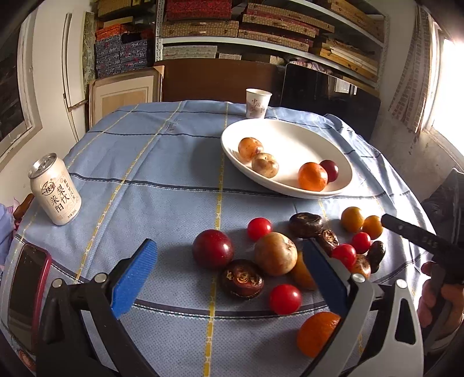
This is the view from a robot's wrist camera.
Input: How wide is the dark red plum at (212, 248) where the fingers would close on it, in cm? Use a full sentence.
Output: The dark red plum at (212, 248) is approximately 4 centimeters in width.
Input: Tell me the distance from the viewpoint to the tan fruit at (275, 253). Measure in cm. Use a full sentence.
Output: The range from the camera to the tan fruit at (275, 253) is 15 centimeters.
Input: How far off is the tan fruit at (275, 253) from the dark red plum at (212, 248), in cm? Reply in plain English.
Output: Straight-line distance, the dark red plum at (212, 248) to the tan fruit at (275, 253): 6 centimeters.
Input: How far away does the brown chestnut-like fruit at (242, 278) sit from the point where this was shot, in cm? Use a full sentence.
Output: Along the camera's viewing axis, the brown chestnut-like fruit at (242, 278) is 15 centimeters out.
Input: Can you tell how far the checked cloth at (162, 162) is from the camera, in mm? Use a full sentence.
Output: The depth of the checked cloth at (162, 162) is 291 millimeters.
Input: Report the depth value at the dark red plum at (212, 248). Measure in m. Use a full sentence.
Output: The camera is separated from the dark red plum at (212, 248) by 0.15 meters.
